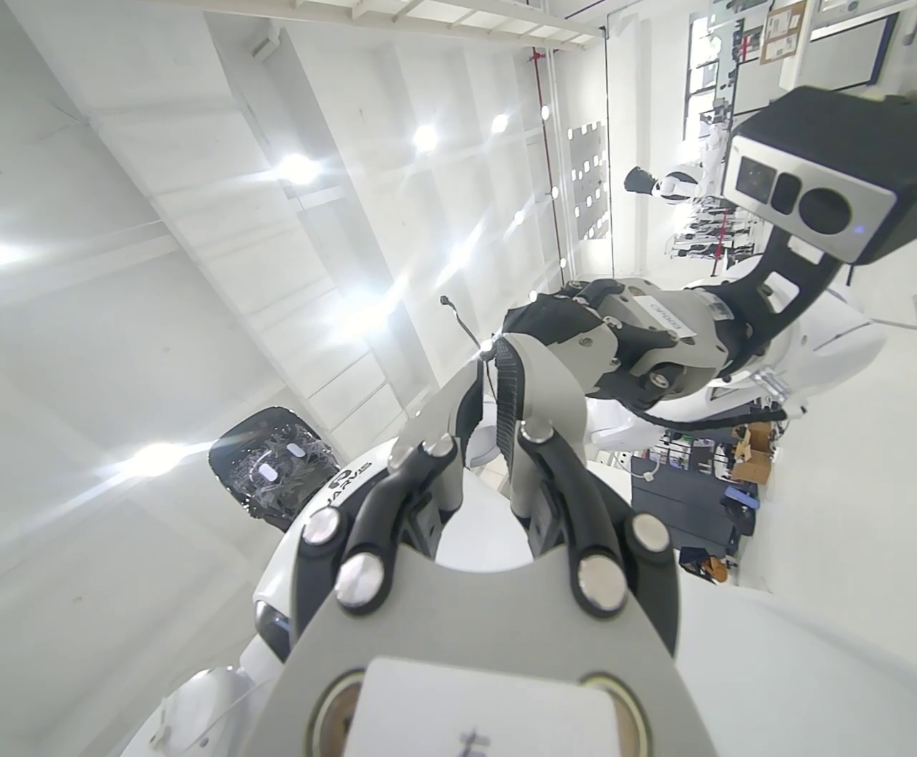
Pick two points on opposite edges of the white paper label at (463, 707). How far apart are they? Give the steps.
Actual size ≈ 3.4 cm
Edges: (357, 707), (613, 707)
Apparent size = 613 − 357 = 256 px
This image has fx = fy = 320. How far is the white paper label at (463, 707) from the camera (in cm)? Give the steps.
Distance from the camera = focal length × actual size / apparent size = 320 × 3.4 / 256 = 4.2 cm
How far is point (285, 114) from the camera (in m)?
3.715
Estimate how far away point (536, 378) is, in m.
0.103
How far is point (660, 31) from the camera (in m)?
4.737
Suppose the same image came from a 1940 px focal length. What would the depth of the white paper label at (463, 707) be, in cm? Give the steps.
Distance from the camera = focal length × actual size / apparent size = 1940 × 3.4 / 256 = 25.8 cm
